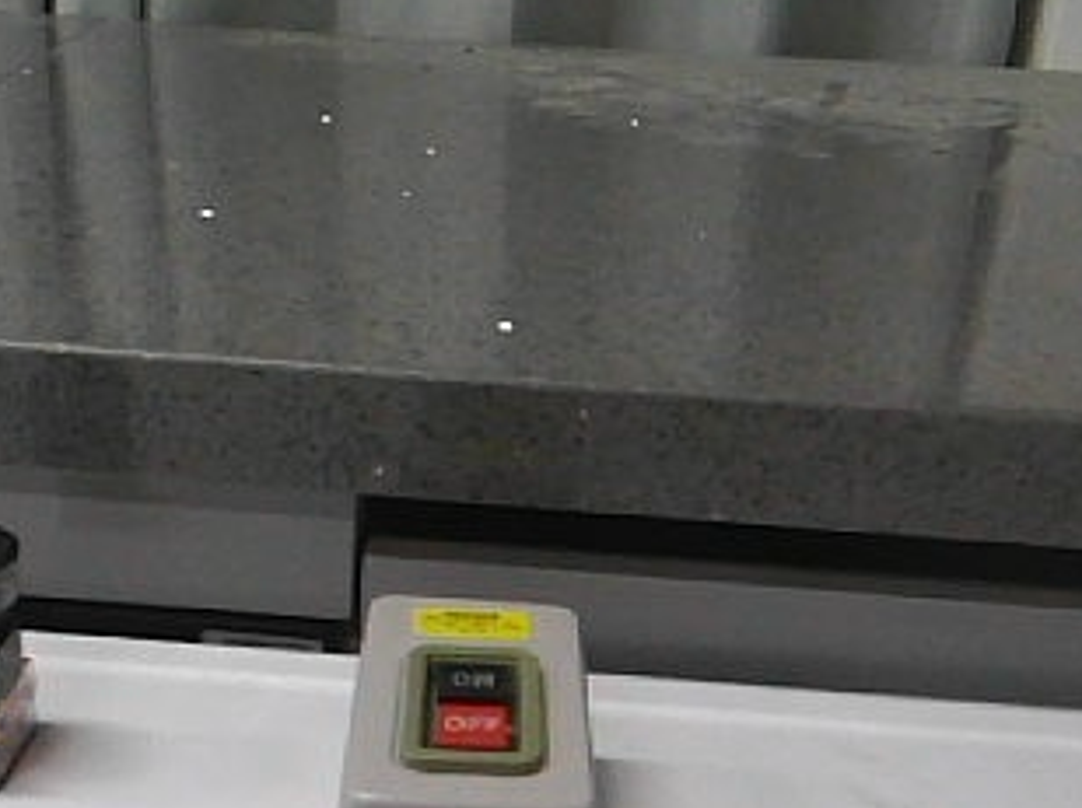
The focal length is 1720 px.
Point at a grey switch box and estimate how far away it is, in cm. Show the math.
Pixel: (467, 774)
Opposite edges: (346, 783), (594, 793)
Size in the image = sqrt((594 - 346)**2 + (793 - 783)**2) = 248 px
Actual size ~ 5.5 cm
Depth = focal length * actual size / size in the image = 1720 * 5.5 / 248 = 38.1 cm
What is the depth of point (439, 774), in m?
0.387
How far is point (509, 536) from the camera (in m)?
0.529
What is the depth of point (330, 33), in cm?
113.0
